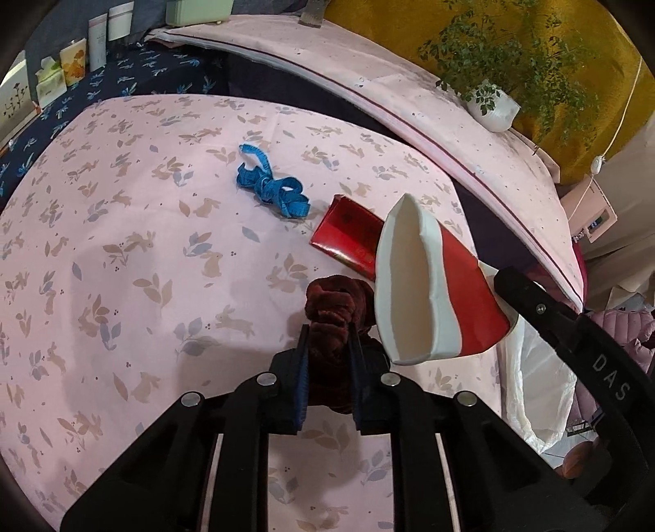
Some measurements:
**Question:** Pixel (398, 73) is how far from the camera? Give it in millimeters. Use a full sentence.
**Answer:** The camera is separated from pixel (398, 73) by 511 mm.

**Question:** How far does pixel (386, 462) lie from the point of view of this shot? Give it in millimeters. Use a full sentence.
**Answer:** From the viewpoint of this photo, pixel (386, 462) is 144 mm away.

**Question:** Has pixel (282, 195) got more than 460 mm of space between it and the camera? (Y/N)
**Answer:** N.

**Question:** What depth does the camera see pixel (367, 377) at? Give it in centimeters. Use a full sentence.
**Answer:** Looking through the camera, pixel (367, 377) is about 7.8 cm away.

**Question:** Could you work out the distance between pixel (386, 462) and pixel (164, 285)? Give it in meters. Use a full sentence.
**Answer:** The 3D distance between pixel (386, 462) and pixel (164, 285) comes to 0.213 m.

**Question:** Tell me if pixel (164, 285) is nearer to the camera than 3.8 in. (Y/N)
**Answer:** N.

